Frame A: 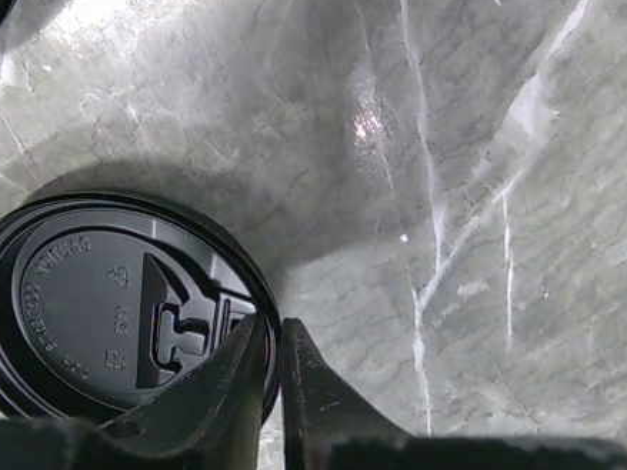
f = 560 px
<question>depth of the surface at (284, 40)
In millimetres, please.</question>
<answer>Approximately 137mm</answer>
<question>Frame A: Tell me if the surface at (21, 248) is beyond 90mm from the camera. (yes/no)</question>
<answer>Yes</answer>
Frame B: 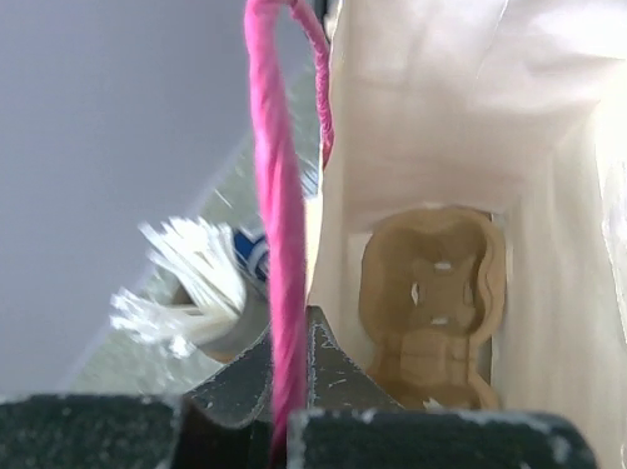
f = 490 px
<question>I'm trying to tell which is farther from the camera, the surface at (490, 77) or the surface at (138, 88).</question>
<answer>The surface at (138, 88)</answer>
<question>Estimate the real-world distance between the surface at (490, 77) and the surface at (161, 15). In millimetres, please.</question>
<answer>Approximately 627mm</answer>
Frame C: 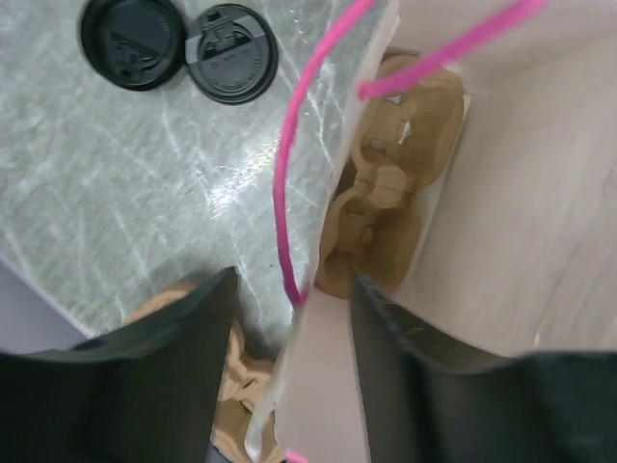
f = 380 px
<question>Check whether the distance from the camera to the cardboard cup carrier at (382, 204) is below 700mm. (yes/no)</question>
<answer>Yes</answer>
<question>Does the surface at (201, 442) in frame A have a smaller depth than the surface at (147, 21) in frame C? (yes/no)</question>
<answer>Yes</answer>
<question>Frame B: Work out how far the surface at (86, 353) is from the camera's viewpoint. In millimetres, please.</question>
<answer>Approximately 790mm</answer>
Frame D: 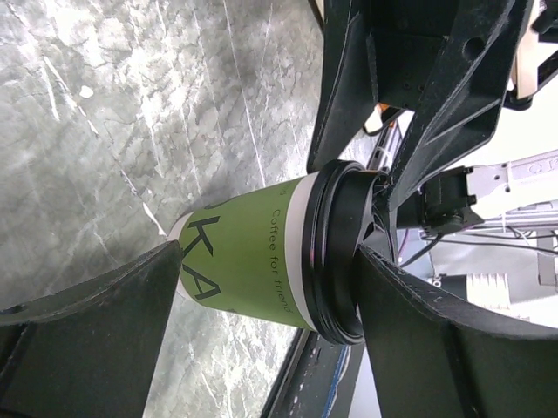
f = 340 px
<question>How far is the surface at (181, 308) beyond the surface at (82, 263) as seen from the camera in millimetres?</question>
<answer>Approximately 48mm</answer>
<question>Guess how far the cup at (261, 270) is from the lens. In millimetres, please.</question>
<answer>Approximately 156mm</answer>
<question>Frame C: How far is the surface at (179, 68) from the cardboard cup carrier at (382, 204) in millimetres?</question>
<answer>Approximately 231mm</answer>
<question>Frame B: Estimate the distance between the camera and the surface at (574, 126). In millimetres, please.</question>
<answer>Approximately 214mm</answer>
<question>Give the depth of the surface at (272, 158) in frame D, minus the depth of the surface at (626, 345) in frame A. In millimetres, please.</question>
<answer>129mm</answer>
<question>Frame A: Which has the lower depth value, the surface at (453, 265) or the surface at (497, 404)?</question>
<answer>The surface at (453, 265)</answer>
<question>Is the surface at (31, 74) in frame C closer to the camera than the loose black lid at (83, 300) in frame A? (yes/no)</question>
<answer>No</answer>
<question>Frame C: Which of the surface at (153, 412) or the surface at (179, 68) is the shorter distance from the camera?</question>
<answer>The surface at (153, 412)</answer>
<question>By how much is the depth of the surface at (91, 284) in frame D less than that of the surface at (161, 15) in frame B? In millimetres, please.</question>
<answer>609mm</answer>
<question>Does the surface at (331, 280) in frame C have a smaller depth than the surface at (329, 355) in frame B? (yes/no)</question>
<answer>No</answer>
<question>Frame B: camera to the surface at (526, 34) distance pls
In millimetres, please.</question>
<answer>Approximately 184mm</answer>
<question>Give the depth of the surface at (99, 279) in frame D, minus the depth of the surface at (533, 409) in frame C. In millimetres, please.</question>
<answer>66mm</answer>
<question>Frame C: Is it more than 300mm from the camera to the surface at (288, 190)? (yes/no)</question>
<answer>Yes</answer>
